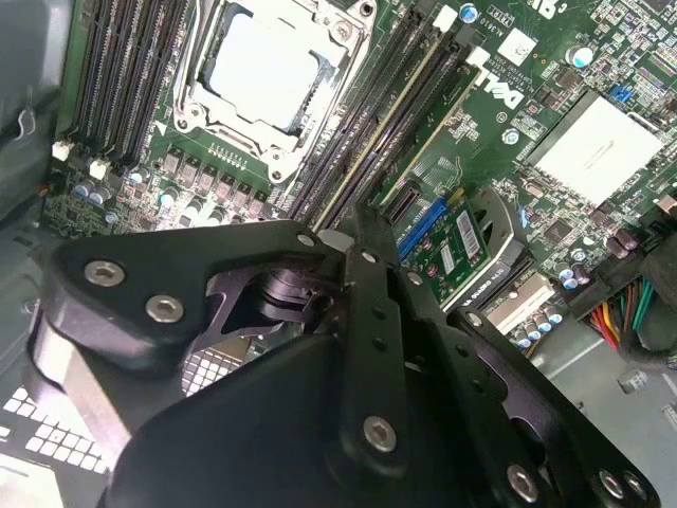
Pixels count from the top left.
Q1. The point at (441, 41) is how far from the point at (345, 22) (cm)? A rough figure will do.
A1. 4

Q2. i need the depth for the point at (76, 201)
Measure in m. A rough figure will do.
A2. 0.26

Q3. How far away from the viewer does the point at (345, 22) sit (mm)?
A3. 185

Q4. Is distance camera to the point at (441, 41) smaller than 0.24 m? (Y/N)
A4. Y

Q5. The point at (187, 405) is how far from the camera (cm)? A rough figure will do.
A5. 6

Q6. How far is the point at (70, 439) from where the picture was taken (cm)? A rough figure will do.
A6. 19

